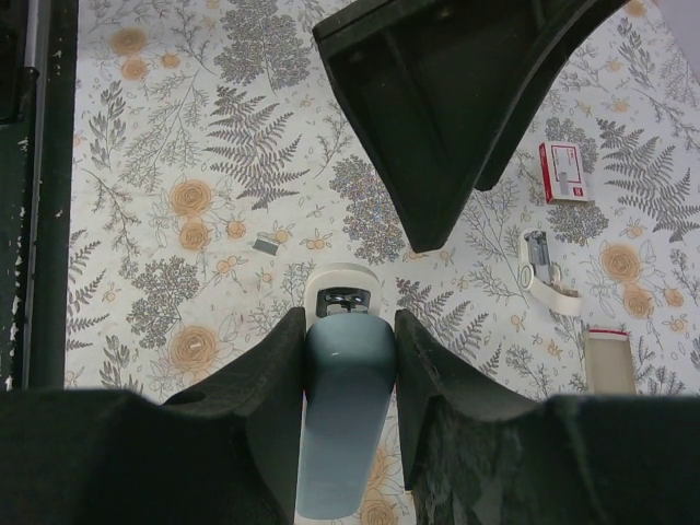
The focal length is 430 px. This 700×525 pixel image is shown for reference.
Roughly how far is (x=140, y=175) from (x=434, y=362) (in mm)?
418

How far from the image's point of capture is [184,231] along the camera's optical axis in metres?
0.41

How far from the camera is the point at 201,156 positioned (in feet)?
1.42

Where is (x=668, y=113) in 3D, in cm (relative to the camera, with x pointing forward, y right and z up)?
(48.3, 35.9, 17.6)

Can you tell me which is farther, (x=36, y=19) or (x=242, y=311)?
(x=36, y=19)

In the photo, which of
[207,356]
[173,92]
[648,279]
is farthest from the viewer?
[173,92]

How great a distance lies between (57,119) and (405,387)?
0.52m

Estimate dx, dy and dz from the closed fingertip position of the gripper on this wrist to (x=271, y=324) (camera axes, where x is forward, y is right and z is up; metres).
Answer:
(0.234, -0.073, -0.032)

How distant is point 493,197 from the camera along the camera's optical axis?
435 millimetres

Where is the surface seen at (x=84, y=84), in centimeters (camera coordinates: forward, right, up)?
(45.5, -28.9, 19.7)

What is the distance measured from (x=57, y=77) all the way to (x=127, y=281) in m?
0.26

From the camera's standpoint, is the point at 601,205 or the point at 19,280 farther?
the point at 601,205

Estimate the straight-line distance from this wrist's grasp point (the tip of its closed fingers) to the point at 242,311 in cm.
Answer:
25.7

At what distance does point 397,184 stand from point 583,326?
322 millimetres

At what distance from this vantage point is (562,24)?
0.11 meters

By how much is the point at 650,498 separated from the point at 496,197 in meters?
0.43

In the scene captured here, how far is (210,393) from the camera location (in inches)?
2.93

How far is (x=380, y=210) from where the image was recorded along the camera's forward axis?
0.42 metres

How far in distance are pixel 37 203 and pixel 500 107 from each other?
45.4 centimetres

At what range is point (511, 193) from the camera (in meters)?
0.44

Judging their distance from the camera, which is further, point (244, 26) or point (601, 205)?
point (244, 26)

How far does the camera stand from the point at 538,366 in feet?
1.25

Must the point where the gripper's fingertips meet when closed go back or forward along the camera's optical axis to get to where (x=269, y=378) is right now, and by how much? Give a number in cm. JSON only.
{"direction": "back", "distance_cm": 6.6}

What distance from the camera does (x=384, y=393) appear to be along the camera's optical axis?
78 mm

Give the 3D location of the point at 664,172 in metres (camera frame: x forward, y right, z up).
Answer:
(0.456, 0.335, 0.103)

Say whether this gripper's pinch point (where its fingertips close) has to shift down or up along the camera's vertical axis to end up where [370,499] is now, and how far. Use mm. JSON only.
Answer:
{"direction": "down", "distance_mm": 19}

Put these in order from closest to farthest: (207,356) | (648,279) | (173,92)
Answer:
(207,356) → (648,279) → (173,92)
